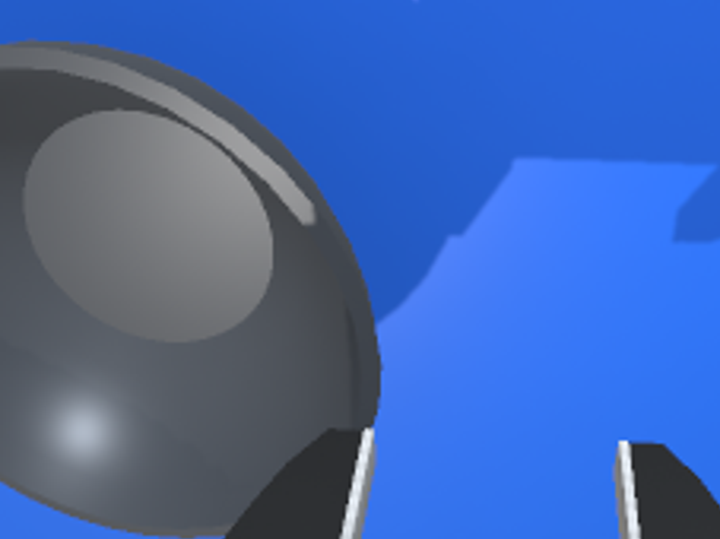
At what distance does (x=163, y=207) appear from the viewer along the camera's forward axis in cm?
15.2

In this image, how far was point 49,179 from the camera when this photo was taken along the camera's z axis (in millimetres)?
152

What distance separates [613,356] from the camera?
16.1cm

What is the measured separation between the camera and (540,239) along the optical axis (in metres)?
0.148

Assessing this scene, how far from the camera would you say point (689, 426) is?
0.556 ft
